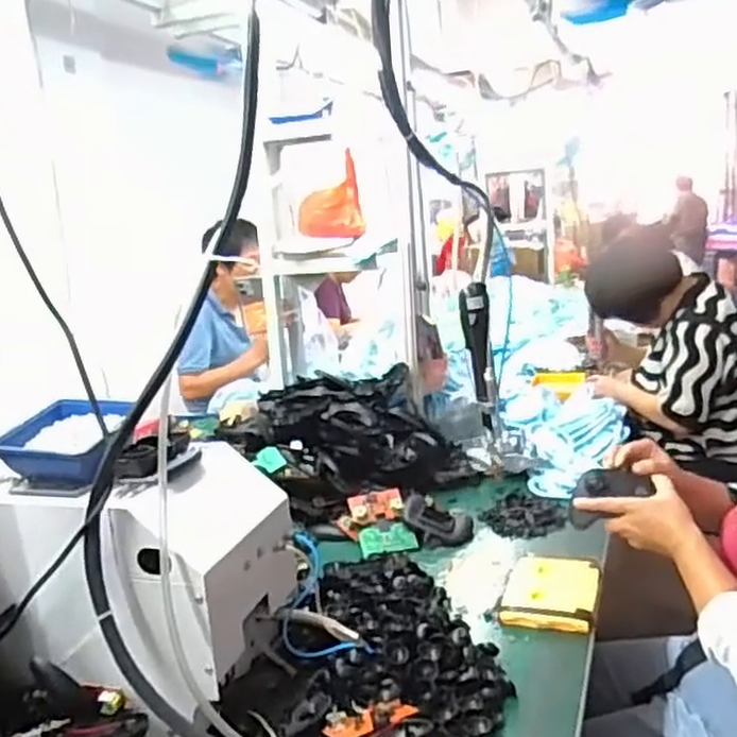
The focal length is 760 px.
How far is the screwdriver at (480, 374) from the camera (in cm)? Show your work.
Edge pixels: (473, 280), (489, 469)
Real size parallel to the image plane ≈ 28.1 cm
Apparent size = √((489 - 473)² + (469 - 280)²) = 190 px
Depth = focal length × real size / apparent size = 760 × 28.1 / 190 = 112.4 cm
